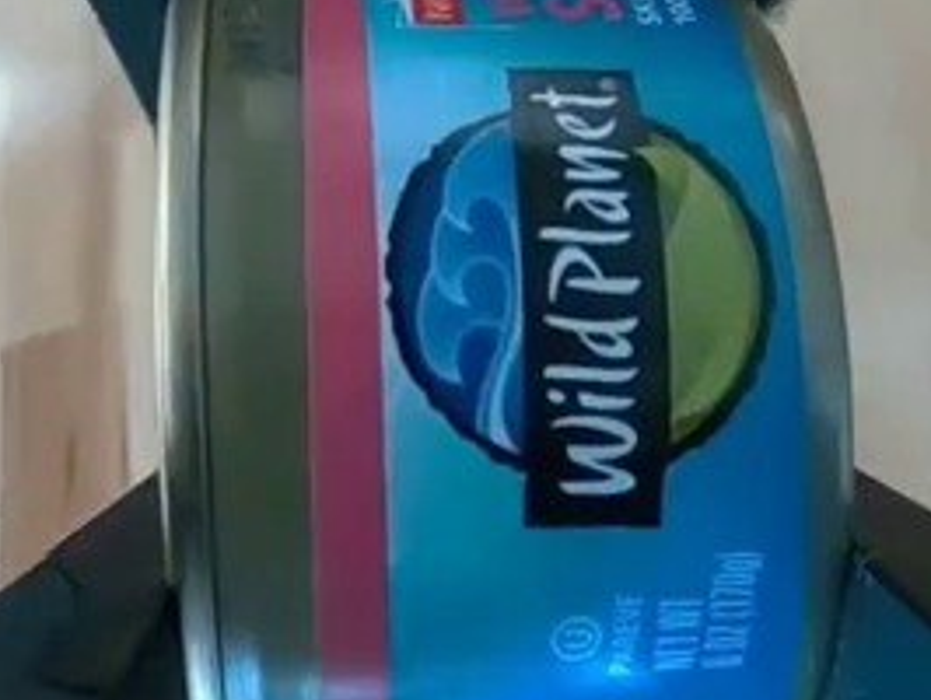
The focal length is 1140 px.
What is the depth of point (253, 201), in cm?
7.7
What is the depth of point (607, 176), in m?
0.08
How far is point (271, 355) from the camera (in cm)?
7.5
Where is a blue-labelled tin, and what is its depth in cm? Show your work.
Position in the image: (505, 306)
Edges: (164, 397), (846, 384)
Apparent size = sqrt((846 - 164)**2 + (397 - 384)**2) = 682 px
Actual size ~ 4.8 cm
Depth = focal length * actual size / apparent size = 1140 * 4.8 / 682 = 8.0 cm
